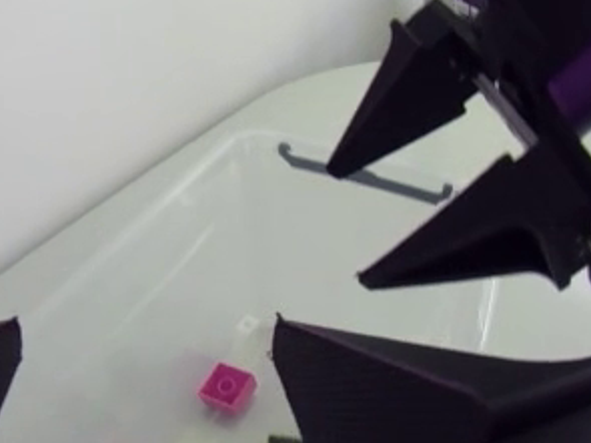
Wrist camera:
Estimate the distance from the camera to the magenta brick @ 227,385. (in centimeters) Answer in JSON. Answer: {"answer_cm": 33.3}
Estimate the distance from the camera to point 143,431. (in centimeters) Answer in JSON. Answer: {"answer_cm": 28.1}
Estimate the distance from the camera to point 263,153. (in centimeters) Answer in JSON. Answer: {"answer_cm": 31.0}
